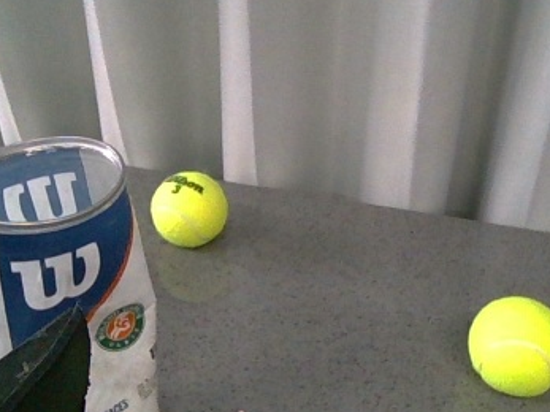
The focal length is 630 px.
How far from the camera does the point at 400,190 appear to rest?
650mm

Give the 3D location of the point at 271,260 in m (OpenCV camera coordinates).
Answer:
(-0.003, 0.050, 0.583)

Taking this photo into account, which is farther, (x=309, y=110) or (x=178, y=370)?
(x=309, y=110)

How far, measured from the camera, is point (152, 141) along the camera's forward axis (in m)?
0.723

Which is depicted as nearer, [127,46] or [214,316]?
[214,316]

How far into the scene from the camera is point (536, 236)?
24.34 inches

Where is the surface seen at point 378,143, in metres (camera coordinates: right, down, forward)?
(0.106, -0.064, 0.642)

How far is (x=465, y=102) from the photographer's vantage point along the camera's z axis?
1.976 ft

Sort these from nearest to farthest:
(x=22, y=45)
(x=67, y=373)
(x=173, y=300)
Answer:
1. (x=67, y=373)
2. (x=173, y=300)
3. (x=22, y=45)

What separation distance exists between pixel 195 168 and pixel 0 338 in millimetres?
490

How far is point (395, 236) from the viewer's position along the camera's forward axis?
61.7 cm

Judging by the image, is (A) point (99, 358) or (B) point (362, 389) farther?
(B) point (362, 389)

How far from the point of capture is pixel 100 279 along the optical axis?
0.270 metres

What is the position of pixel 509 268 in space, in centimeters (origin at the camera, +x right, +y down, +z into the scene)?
(21.6, 5.7, 57.5)

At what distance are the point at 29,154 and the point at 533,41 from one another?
437 mm

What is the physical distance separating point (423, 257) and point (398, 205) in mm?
88

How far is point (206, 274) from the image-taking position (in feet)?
1.851

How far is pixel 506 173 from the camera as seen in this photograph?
61.0 cm

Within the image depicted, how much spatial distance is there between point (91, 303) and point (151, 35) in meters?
0.439

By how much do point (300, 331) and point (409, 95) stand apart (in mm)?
245

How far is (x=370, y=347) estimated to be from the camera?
0.487 meters

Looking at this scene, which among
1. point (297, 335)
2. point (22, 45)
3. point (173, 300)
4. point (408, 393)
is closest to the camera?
point (408, 393)

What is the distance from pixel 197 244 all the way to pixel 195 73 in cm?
20.0
